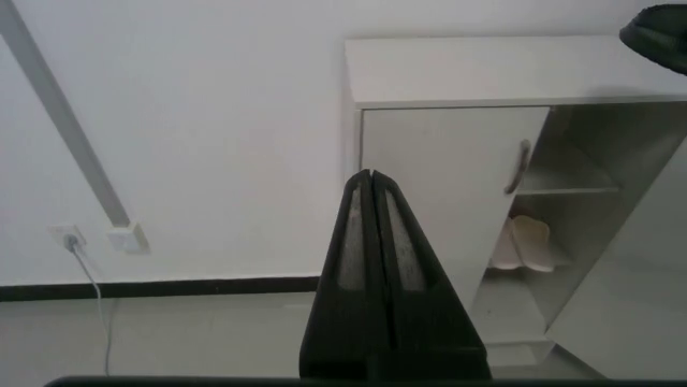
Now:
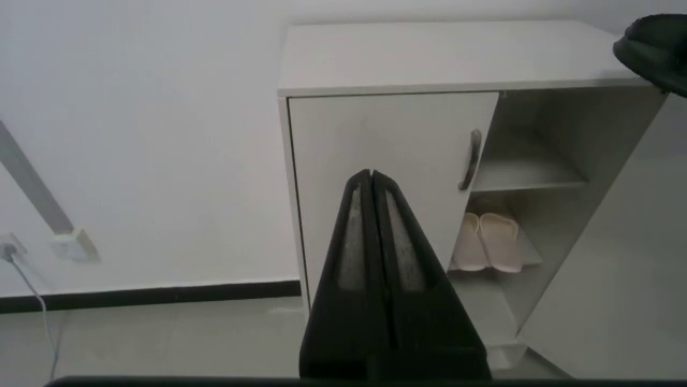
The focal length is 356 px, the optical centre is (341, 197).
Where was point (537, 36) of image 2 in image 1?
[578, 51]
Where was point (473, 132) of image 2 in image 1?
[523, 142]
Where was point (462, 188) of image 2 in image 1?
[508, 192]
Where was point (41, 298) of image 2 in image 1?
[97, 286]
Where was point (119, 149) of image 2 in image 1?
[179, 150]
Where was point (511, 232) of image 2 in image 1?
[542, 234]
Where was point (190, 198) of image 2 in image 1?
[239, 196]
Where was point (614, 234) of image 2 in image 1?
[647, 238]
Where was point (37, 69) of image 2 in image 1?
[115, 78]
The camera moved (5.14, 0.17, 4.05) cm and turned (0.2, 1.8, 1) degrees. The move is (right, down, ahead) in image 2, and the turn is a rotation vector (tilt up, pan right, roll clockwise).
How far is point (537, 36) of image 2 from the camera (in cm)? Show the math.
Same point in image 1: (578, 51)
Lens distortion: small
Without the rotation = (578, 51) rotated by (-0.2, -1.8, -1) degrees = (559, 51)
Disparity in x = 559 - 537 = 22 px
Pixels from centre = 559 - 341 = 218 px
Depth = (focal length * move right - pixels from centre * move ahead) / disparity = (356 * 5.14 - 218 * 4.05) / 22 = (1829.84 - 882.9) / 22 = 946.94 / 22 = 43.0 cm
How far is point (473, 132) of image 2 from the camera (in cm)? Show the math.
Same point in image 1: (523, 142)
Lens distortion: small
Without the rotation = (523, 142) rotated by (-0.2, -1.8, -1) degrees = (508, 141)
Disparity in x = 508 - 473 = 35 px
Pixels from centre = 508 - 341 = 167 px
Depth = (focal length * move right - pixels from centre * move ahead) / disparity = (356 * 5.14 - 167 * 4.05) / 35 = (1829.84 - 676.35) / 35 = 1153.49 / 35 = 33.0 cm
